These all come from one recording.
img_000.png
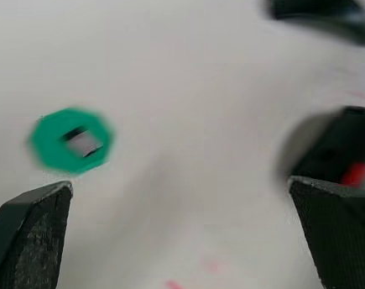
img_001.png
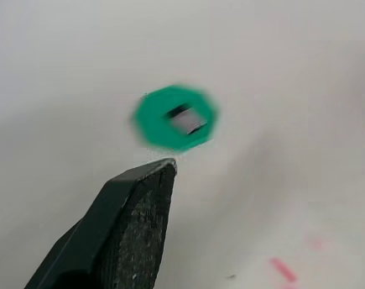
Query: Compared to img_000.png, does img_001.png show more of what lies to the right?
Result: no
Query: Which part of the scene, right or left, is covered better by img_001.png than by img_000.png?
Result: left
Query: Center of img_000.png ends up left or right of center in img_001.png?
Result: right
